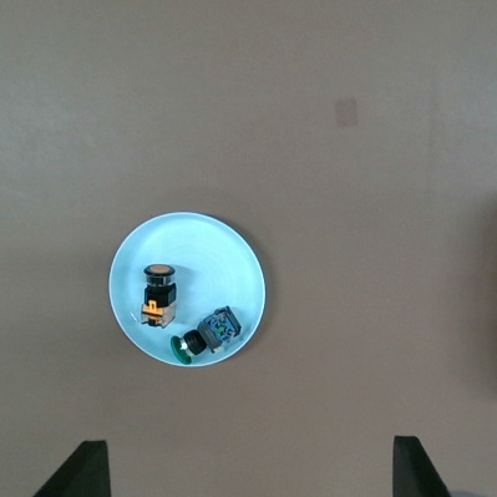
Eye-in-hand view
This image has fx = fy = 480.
* **claw tip to the blue plate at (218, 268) distance:** 42 centimetres
